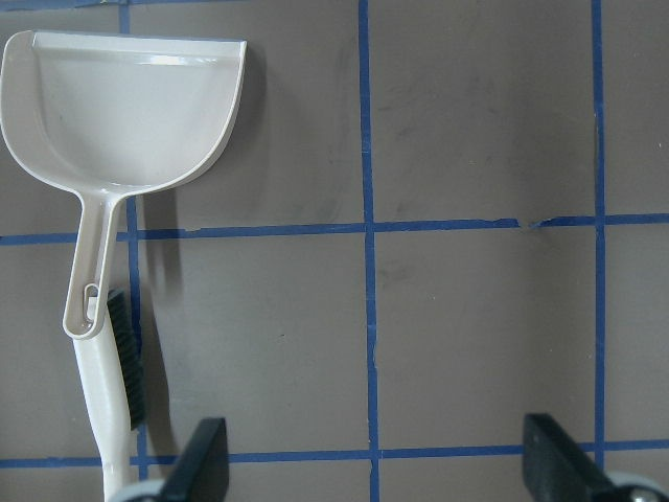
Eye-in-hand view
What distance lies between the white brush handle @ (96, 352) and the tips of the gripper?
Approximately 38 cm
